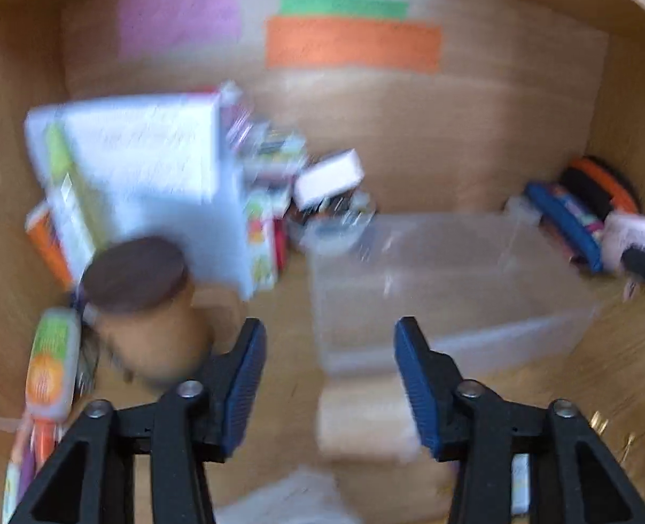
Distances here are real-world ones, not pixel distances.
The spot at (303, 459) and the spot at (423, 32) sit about 44 centimeters from each other.
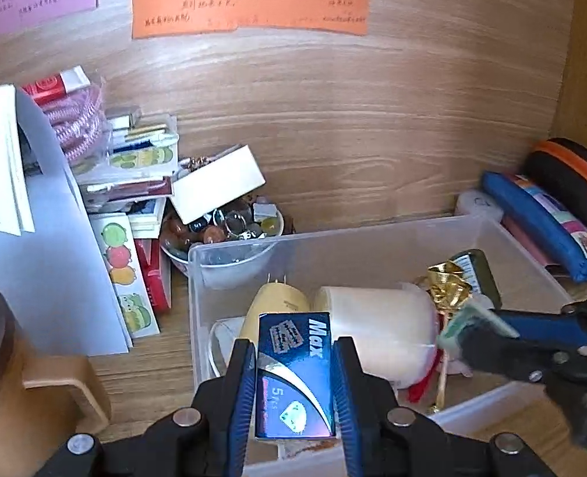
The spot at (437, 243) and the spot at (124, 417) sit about 29 centimeters from each other.
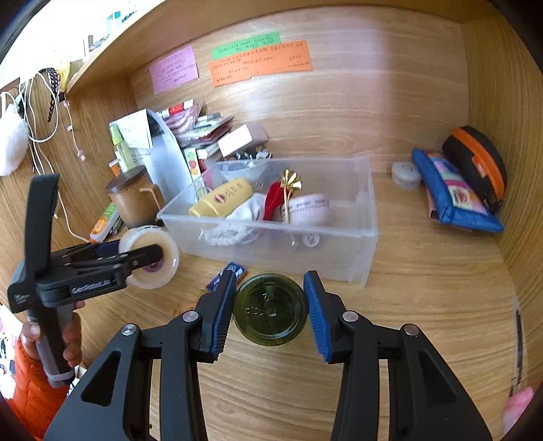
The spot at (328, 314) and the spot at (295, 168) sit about 26 centimeters from each other.
